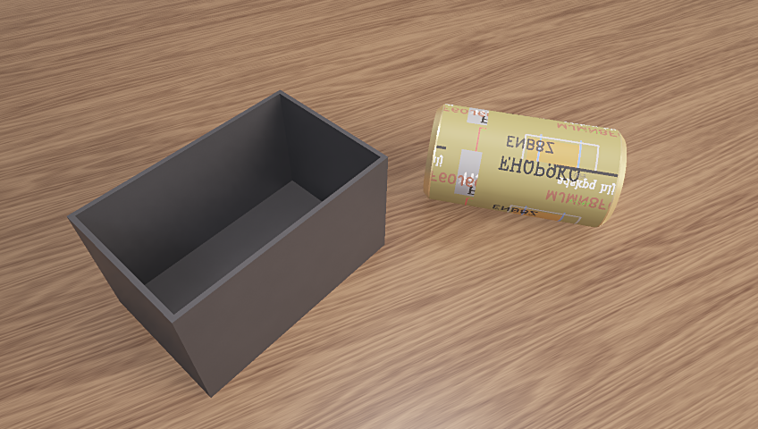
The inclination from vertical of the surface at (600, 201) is 17°.
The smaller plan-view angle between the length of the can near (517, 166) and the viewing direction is 79°.
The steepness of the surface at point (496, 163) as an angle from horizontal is 49°.
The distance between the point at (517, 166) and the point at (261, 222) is 0.17 metres.
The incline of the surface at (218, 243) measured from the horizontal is 0°.
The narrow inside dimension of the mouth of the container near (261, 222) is 0.09 metres.
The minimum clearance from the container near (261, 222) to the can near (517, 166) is 0.04 metres.
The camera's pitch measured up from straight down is 41°.
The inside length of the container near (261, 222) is 0.14 metres.
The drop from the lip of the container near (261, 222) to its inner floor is 0.08 metres.
